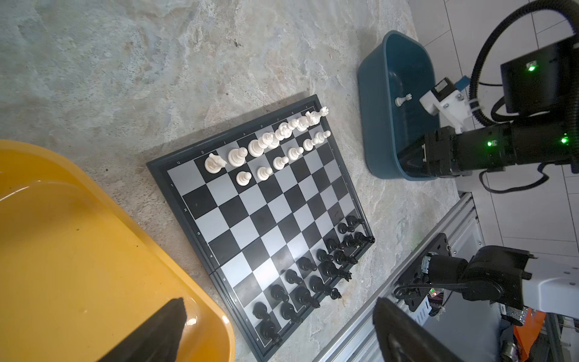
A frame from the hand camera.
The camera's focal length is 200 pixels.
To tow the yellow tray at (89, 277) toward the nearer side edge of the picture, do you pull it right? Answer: no
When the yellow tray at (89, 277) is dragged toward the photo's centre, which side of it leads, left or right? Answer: right
